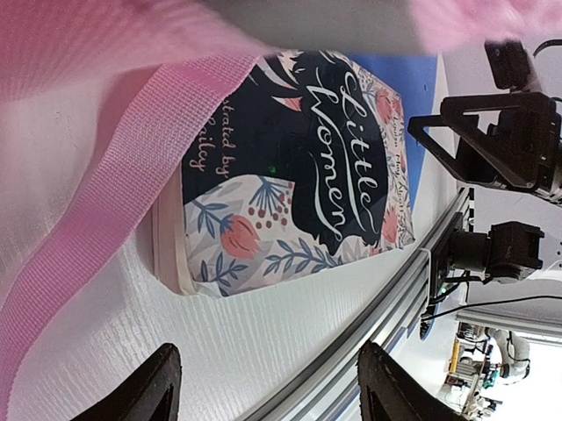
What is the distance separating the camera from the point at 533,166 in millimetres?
140

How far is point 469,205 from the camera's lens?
0.544 metres

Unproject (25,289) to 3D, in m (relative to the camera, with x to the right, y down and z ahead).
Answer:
(-0.089, 0.030, 0.078)

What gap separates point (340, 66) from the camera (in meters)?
0.165

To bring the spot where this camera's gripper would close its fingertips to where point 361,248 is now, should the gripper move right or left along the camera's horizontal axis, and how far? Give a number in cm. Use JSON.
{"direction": "right", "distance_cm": 5.1}

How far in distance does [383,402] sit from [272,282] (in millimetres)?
64

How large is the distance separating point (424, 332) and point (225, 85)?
430 millimetres

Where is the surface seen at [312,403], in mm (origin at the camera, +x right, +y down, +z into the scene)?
(29, 149, 188)

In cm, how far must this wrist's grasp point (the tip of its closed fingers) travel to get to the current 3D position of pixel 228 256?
4.0

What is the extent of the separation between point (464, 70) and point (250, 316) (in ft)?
1.908

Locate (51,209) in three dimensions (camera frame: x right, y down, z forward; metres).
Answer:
(-0.079, 0.002, 0.087)

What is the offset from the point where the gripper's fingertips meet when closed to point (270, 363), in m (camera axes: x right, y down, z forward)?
(-0.002, 0.048, 0.076)

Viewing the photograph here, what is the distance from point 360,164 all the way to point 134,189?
12.8 centimetres

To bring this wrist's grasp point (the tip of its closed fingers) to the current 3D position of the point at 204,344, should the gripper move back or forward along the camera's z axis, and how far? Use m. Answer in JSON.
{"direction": "forward", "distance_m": 0.042}

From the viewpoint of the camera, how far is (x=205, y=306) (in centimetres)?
13.6

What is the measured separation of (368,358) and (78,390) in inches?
4.55

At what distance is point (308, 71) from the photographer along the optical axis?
144mm

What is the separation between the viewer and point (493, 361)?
2147mm

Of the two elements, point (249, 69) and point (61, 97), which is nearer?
point (61, 97)

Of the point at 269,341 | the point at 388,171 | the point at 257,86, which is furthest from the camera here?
the point at 388,171

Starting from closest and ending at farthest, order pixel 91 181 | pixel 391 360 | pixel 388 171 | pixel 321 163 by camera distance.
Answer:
pixel 391 360, pixel 91 181, pixel 321 163, pixel 388 171

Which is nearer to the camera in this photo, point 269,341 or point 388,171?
point 269,341

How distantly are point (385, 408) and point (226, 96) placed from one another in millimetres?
118

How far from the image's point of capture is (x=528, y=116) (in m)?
0.142

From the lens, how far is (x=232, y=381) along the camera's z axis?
149 millimetres

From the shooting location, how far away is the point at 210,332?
5.44 inches

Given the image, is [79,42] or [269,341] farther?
[269,341]
